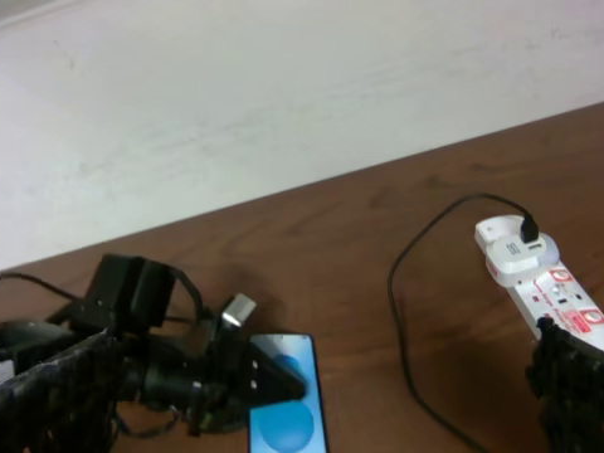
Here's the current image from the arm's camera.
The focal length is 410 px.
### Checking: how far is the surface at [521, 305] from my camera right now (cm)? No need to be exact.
43 centimetres from the camera.

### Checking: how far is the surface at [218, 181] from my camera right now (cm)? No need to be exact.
68 centimetres from the camera.

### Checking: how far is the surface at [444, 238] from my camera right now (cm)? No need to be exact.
54 centimetres from the camera.

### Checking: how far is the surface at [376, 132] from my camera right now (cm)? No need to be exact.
65 centimetres from the camera.

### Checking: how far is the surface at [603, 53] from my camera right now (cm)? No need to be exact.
60 centimetres from the camera.

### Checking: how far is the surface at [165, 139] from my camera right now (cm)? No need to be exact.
62 centimetres from the camera.

